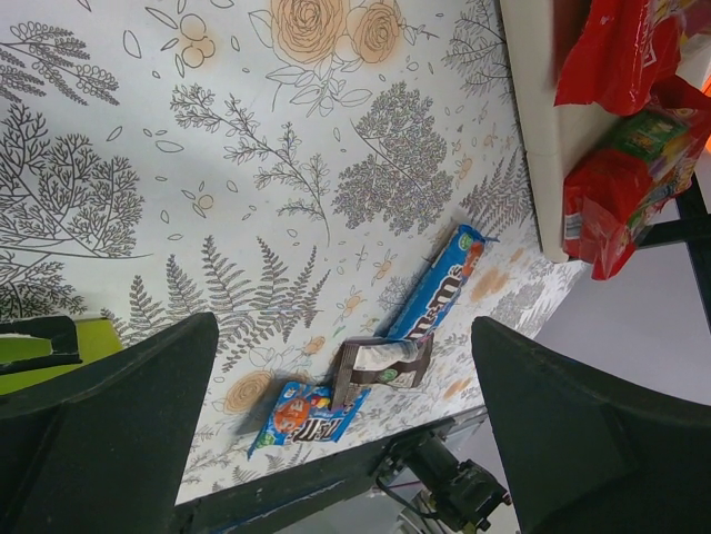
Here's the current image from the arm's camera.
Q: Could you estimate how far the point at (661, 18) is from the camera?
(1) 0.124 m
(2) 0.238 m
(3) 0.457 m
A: (2) 0.238 m
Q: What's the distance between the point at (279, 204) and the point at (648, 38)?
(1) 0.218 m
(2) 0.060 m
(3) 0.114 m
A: (1) 0.218 m
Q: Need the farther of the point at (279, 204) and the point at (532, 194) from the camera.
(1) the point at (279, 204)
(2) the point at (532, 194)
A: (2) the point at (532, 194)
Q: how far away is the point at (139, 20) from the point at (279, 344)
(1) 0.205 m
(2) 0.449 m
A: (1) 0.205 m
